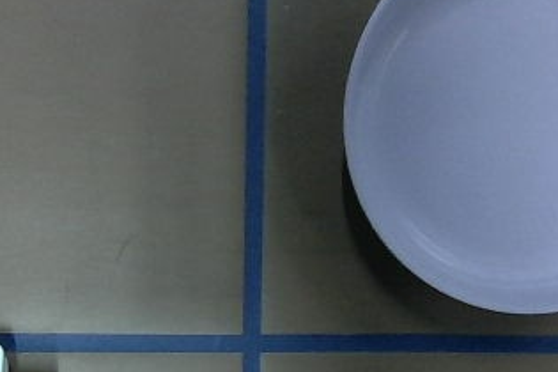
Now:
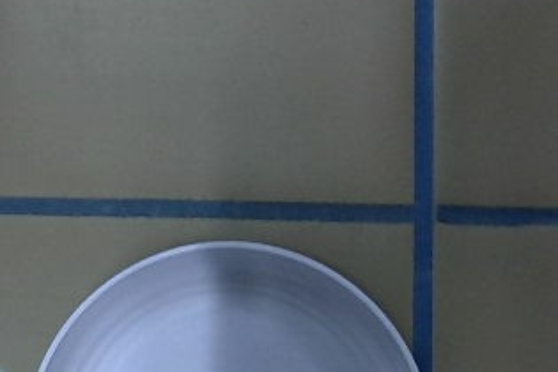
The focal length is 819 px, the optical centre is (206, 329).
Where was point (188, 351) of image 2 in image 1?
[487, 31]
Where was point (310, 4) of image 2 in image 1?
out of view
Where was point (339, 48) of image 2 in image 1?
out of view
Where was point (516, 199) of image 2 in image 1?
out of view
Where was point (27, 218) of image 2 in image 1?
out of view
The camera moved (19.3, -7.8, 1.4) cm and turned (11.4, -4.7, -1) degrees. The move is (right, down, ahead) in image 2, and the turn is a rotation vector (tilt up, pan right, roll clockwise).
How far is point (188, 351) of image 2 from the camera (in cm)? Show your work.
In image 1: (487, 31)
Lens distortion: small
With the camera's turn undone = (487, 31) rotated by (-11.4, 4.7, 1) degrees = (552, 204)
Disparity in x = 552 - 188 = 364 px
Pixels from centre = 552 - 206 = 346 px
Depth = (focal length * move right - pixels from centre * move ahead) / disparity = (819 * 19.3 - 346 * 1.4) / 364 = (15806.7 - 484.4) / 364 = 15322.3 / 364 = 42.1 cm
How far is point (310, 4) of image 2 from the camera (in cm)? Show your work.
In image 1: out of view, so can't triangulate
Depth by eye: about 43.7 cm
